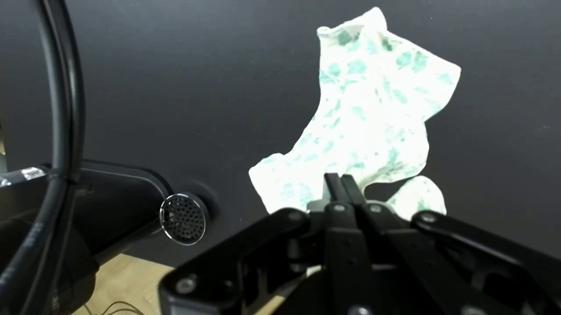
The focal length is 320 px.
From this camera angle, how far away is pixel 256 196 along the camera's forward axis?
1.731 feet

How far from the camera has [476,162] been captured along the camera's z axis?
16.76 inches

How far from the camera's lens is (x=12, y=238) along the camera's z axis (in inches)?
13.42

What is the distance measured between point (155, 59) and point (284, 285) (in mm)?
506

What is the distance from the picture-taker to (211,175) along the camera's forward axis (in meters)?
0.545

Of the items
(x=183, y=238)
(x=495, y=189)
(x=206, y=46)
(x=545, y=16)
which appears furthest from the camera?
(x=183, y=238)

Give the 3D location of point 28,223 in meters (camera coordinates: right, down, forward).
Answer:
(-0.290, 0.074, 0.368)

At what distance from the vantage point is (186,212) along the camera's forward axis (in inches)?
21.09

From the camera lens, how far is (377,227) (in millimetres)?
114

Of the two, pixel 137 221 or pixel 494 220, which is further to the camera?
pixel 137 221

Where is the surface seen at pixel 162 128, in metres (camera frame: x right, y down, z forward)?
(-0.206, -0.053, 0.554)

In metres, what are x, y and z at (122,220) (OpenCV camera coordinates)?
(-0.242, 0.093, 0.486)

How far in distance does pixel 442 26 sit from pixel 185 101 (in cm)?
38.7

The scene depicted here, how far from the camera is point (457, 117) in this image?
0.421 m

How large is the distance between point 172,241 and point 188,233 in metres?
0.066

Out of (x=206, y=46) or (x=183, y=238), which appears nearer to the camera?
(x=206, y=46)

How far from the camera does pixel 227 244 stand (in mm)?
103

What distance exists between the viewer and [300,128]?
484 millimetres

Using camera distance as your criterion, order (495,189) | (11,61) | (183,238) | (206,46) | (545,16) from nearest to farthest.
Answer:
(545,16) → (495,189) → (206,46) → (183,238) → (11,61)

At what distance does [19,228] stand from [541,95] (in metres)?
0.626

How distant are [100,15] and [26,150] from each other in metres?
0.333

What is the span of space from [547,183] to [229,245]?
467 mm
